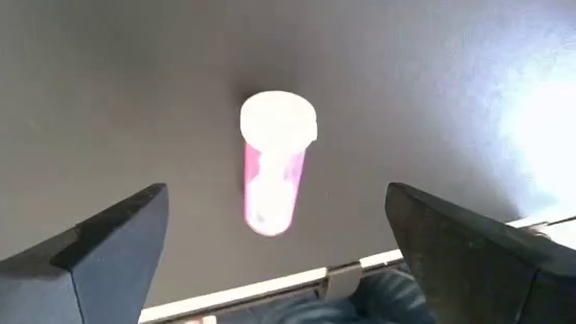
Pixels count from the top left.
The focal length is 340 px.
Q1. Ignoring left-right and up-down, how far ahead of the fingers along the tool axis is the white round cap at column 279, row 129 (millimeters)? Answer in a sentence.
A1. The axial distance from the jaws to the white round cap at column 279, row 129 is 22 millimeters.

